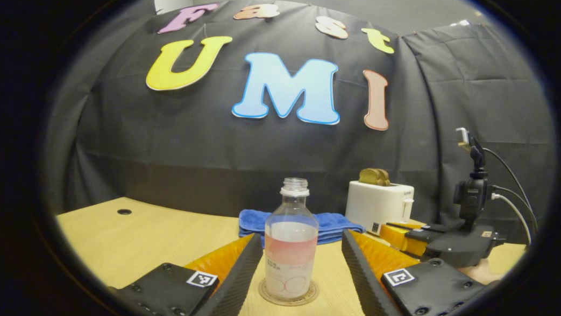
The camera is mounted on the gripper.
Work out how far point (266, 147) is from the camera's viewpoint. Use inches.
Point (266, 147) is at a depth of 21.2 inches.
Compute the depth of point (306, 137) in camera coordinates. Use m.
The distance from the camera to point (306, 137) is 0.554 metres.
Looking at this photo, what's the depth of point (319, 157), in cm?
The camera is separated from point (319, 157) by 55.5 centimetres.
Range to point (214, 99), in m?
In camera coordinates, point (214, 99) has a depth of 0.528 metres.
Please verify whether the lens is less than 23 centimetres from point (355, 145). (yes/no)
No.
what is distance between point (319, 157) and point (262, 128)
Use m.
The direct distance between point (319, 157) and point (262, 128) works out to 0.216 metres.
